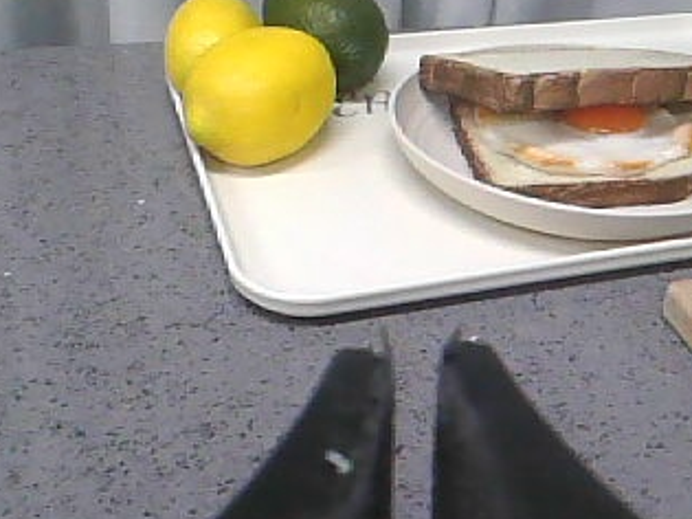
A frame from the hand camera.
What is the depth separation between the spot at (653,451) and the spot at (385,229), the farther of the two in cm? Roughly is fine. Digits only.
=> 11
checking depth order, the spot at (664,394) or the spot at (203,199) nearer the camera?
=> spot at (664,394)
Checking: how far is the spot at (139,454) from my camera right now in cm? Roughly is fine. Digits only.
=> 36
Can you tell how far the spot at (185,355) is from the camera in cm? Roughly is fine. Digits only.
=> 41
